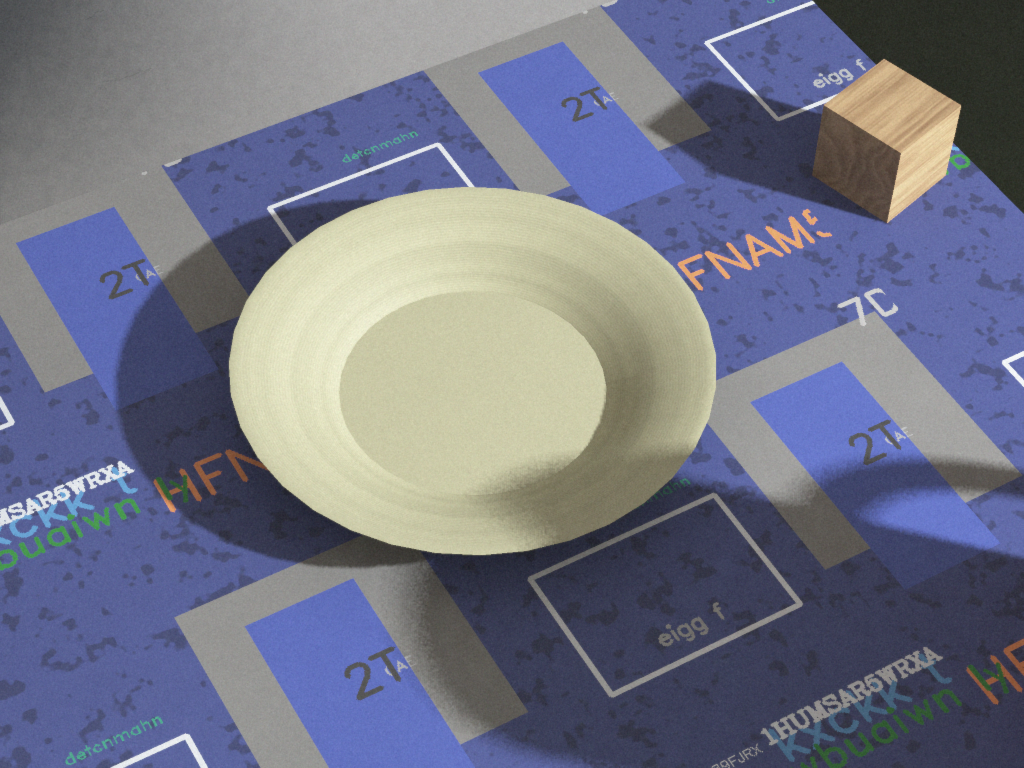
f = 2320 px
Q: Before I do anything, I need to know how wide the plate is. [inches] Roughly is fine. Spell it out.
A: Six inches.
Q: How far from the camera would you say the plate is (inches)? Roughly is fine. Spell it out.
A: Twenty-seven inches.
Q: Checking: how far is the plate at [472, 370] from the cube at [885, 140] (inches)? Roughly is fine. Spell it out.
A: Six inches.
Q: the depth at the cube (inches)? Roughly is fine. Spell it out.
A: Twenty-eight inches.
